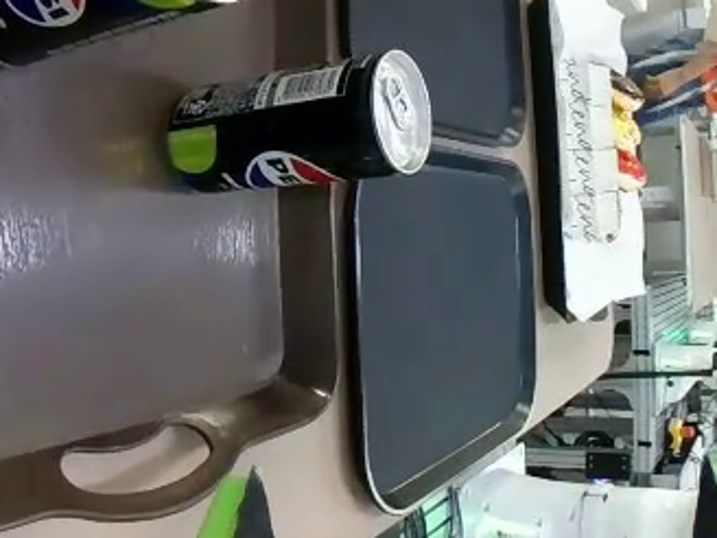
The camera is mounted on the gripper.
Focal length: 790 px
[request] Depth reading at point <248, 263>?
(1) 41.8 cm
(2) 20.7 cm
[reply] 1
[request] Distance of the cans located at <309, 121> from camera < 70 cm?
(1) No
(2) Yes
[reply] 2
[request] distance camera point <549, 313>
(1) 86.5 cm
(2) 35.7 cm
(3) 55.6 cm
[reply] 1
[request] Taking depth into account, what's the distance between point <562, 342> and the cans located at <309, 121>?
(1) 129.2 cm
(2) 65.6 cm
[reply] 2
[request] Depth reading at point <193, 523>?
(1) 60.3 cm
(2) 37.7 cm
[reply] 2
[request] Compute the norm of the vector from point <248, 263> to point <53, 346>.
(1) 7.2 cm
(2) 13.4 cm
[reply] 2
